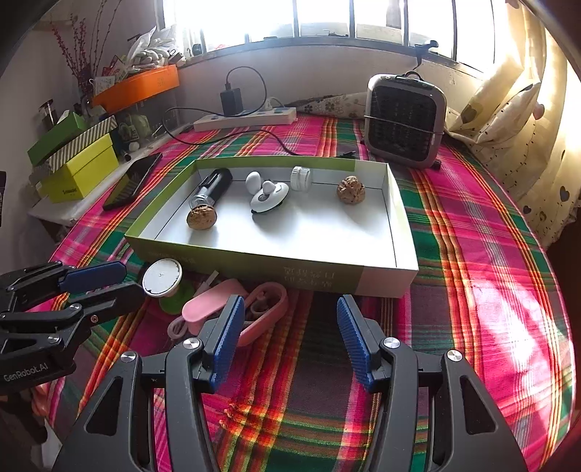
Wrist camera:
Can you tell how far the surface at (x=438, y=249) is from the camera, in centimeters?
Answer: Looks like 17.7 cm.
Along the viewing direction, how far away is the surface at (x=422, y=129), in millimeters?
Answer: Its depth is about 230 mm.
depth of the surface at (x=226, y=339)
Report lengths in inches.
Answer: I'd estimate 3.3 in.
